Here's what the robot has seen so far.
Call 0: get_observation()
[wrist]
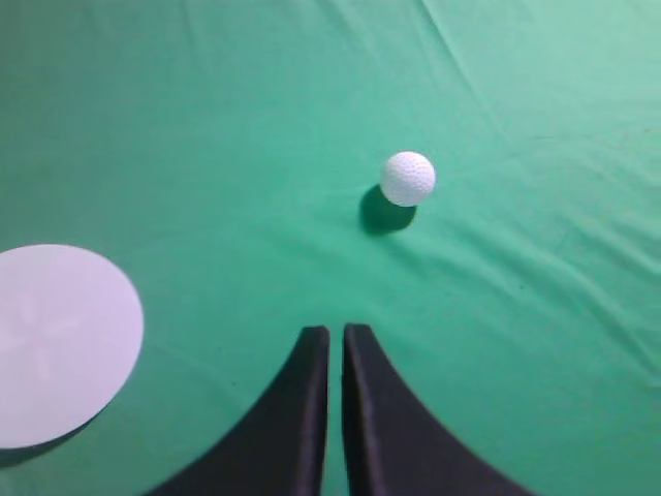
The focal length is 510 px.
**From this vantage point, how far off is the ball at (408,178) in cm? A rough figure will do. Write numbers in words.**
thirty-five centimetres

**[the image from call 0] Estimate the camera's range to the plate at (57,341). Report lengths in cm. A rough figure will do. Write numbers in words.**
thirty centimetres

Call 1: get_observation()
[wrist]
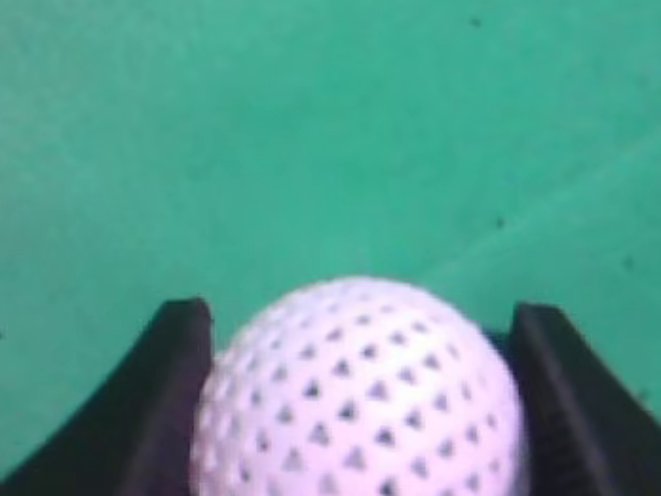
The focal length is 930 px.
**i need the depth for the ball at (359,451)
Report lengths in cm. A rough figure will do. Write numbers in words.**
nine centimetres

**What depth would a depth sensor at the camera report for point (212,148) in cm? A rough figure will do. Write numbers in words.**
thirteen centimetres

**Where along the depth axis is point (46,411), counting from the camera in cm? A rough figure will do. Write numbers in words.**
thirteen centimetres

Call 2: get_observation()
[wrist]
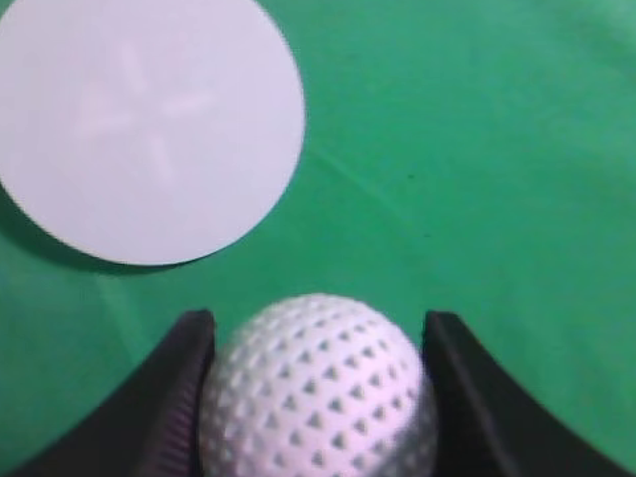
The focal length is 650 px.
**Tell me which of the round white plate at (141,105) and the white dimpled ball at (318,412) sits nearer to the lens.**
the white dimpled ball

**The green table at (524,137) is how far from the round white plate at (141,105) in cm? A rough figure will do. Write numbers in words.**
fifteen centimetres

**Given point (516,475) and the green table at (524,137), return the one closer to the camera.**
point (516,475)

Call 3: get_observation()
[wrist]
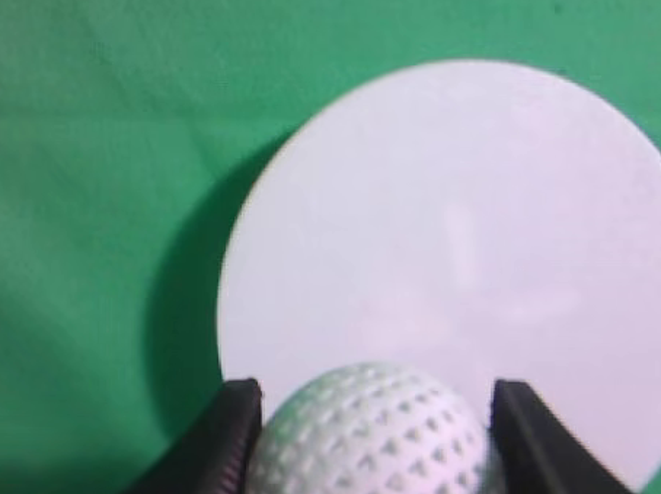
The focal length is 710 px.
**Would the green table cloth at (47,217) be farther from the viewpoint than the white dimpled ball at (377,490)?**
yes

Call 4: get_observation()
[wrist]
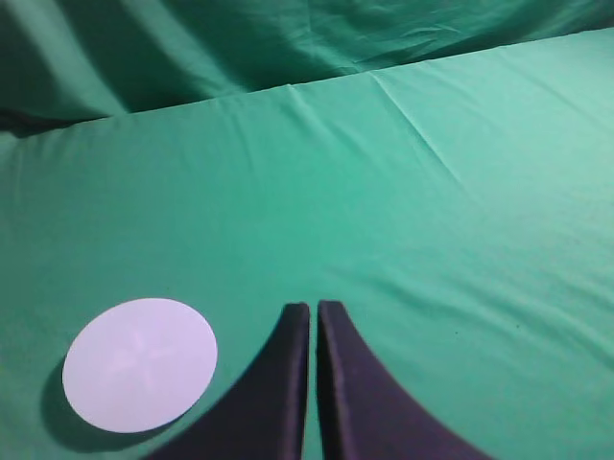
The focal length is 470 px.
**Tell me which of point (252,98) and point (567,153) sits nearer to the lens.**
point (567,153)

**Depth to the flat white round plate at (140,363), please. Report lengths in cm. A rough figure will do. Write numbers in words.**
thirty-eight centimetres

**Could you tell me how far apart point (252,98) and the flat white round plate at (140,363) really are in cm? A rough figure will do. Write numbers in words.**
forty-three centimetres

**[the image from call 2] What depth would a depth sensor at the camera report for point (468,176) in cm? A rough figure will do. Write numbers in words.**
twenty-five centimetres

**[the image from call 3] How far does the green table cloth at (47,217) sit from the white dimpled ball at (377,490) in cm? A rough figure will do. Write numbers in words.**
thirteen centimetres

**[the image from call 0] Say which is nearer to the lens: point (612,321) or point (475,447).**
point (475,447)

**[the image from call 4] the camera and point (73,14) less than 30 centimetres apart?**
no

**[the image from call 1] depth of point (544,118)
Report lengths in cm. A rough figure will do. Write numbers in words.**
thirteen centimetres

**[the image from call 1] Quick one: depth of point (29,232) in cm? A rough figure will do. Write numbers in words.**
thirteen centimetres

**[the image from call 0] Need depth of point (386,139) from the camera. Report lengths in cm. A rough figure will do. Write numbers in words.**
forty-one centimetres

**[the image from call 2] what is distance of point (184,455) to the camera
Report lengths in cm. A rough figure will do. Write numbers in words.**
nine centimetres

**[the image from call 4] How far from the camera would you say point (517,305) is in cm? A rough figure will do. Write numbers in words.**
forty-two centimetres

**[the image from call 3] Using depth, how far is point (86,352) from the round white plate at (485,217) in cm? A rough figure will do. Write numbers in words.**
eleven centimetres

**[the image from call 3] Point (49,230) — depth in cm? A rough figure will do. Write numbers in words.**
nineteen centimetres

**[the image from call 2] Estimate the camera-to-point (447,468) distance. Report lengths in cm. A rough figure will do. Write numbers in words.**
ten centimetres

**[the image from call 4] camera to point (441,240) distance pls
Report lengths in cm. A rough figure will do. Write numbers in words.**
forty-eight centimetres

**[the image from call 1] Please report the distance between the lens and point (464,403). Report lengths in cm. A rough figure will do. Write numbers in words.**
ten centimetres

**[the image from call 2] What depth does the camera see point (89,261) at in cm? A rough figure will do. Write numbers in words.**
twenty-six centimetres

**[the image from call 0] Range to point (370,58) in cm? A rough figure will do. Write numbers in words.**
forty-five centimetres

